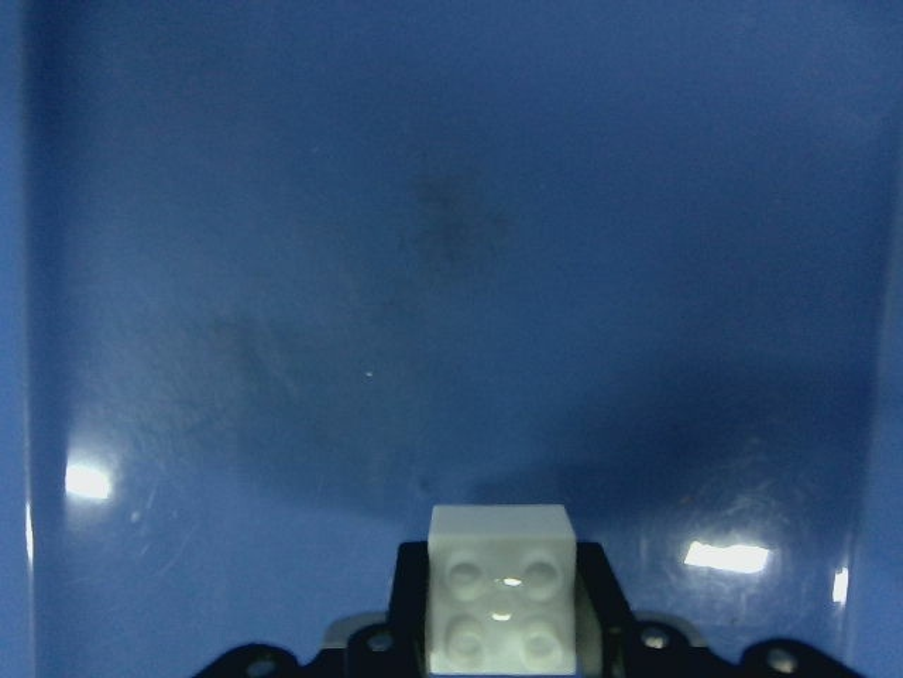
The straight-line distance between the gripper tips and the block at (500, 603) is 1.5 centimetres.
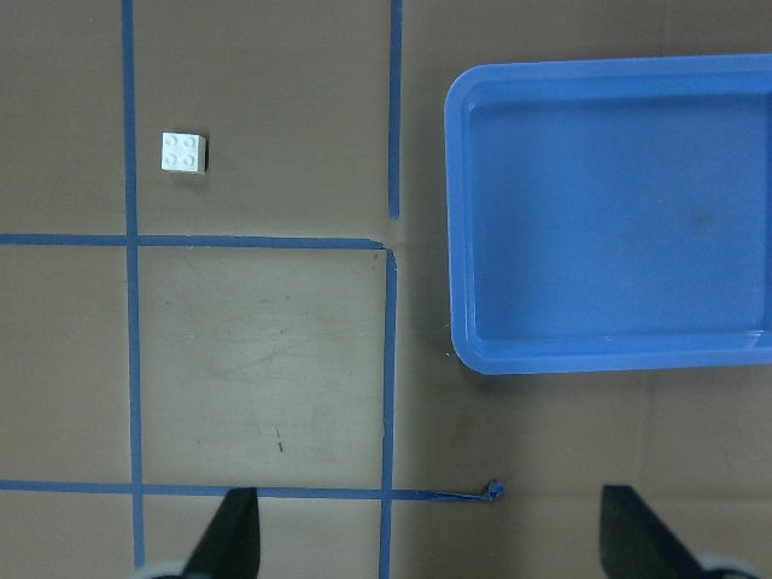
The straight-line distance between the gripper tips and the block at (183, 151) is 42.7 centimetres.
